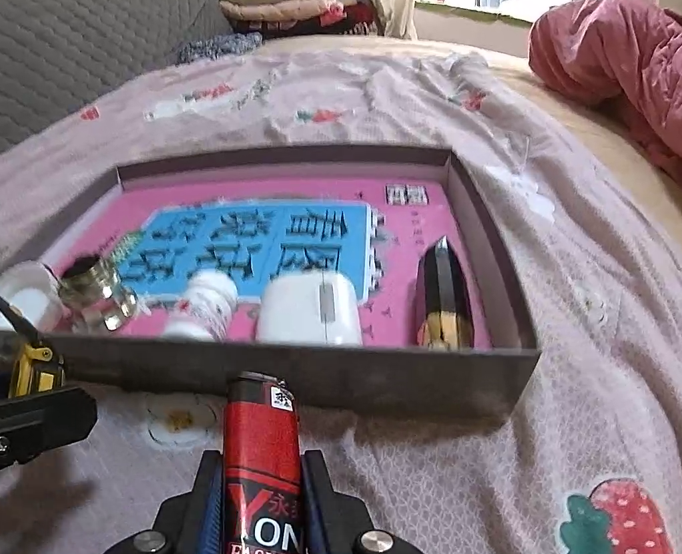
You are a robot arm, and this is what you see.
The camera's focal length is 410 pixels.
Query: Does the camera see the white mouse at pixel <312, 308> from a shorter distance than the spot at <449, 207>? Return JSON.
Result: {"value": true}
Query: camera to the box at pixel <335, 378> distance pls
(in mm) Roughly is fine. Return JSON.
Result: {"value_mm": 150}
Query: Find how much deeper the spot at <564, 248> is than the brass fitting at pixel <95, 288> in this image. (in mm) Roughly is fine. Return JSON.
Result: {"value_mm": 78}
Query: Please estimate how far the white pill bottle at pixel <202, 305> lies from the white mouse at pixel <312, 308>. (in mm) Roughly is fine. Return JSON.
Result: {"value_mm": 47}
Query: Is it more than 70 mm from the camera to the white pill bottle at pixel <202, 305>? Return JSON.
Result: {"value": true}
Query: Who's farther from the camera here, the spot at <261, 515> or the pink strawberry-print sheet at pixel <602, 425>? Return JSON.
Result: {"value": "pink strawberry-print sheet at pixel <602, 425>"}
